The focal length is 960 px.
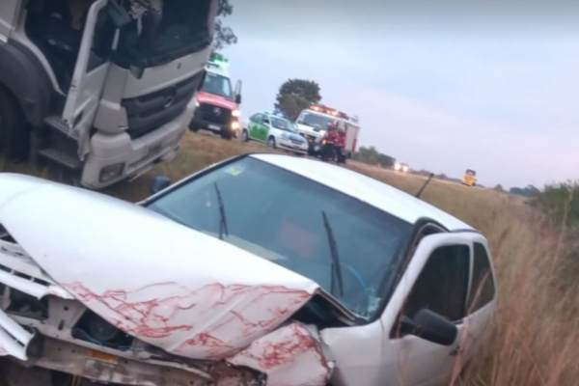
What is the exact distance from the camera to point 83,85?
899cm

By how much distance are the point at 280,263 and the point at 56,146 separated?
4894mm

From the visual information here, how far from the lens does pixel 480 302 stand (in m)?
6.71

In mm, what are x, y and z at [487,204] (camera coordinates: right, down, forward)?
(3952, 221, 19203)

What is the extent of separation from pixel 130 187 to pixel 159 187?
6275 millimetres

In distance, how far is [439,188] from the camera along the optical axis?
3002cm

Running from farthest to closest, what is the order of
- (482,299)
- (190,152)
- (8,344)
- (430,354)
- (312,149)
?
(312,149)
(190,152)
(482,299)
(430,354)
(8,344)

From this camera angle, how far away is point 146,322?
13.8 ft

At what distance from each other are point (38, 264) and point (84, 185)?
5.49 metres

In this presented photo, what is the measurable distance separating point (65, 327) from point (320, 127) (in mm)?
36433

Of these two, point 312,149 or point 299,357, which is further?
point 312,149

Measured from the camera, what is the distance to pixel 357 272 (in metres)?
5.32

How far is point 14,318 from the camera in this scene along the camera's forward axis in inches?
173

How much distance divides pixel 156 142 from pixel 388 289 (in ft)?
21.4

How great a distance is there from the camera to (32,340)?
4281 mm

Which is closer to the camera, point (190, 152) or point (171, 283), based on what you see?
point (171, 283)

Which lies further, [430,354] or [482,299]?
[482,299]

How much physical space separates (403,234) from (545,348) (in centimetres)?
130

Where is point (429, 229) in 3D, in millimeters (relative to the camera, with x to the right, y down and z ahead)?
(861, 222, 5910)

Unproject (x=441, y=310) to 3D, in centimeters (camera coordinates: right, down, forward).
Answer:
(94, 73, 598)

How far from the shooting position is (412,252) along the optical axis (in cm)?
554

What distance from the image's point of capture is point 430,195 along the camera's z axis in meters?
22.4

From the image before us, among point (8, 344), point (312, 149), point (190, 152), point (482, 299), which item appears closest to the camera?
point (8, 344)
